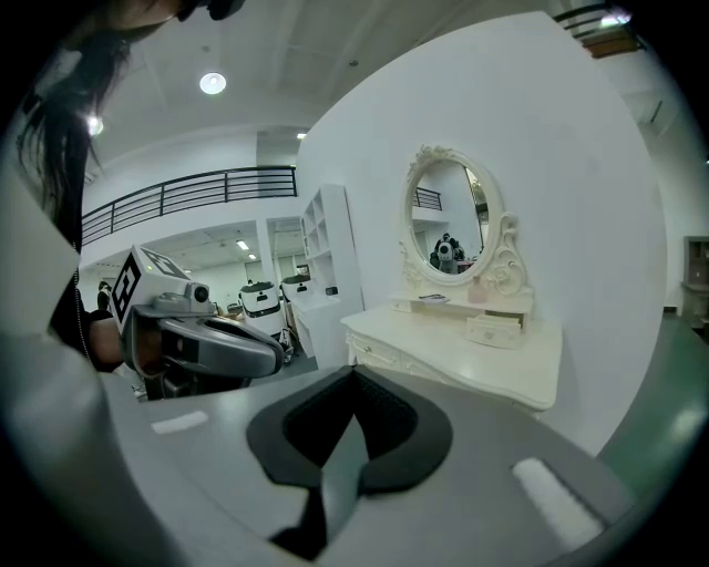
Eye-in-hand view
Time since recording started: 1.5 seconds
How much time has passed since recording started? 1.5 seconds have passed since recording started.
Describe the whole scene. A fisheye view shows a large, bright room with white walls and an upper level with a black railing. A cream dressing table with an ornate mirror stands against a wall, with white shelves to its left. A person on the left is holding a grey gripper device with black-and-white markers, and another gripper's dark jaws are at the bottom of the view.
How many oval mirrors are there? There is one oval mirror.
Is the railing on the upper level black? Yes, it's black.
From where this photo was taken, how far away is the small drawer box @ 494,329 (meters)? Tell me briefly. Depth: 0.40 metres.
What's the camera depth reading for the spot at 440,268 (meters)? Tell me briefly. 0.83 metres, roughly.
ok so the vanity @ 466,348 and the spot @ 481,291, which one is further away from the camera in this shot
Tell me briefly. The spot @ 481,291 is farther.
